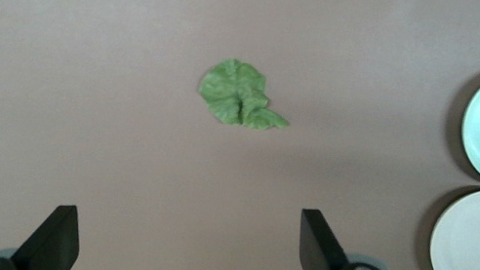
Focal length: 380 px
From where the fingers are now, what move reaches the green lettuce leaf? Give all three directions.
Right 4.1 centimetres; up 2.1 centimetres; forward 44.6 centimetres
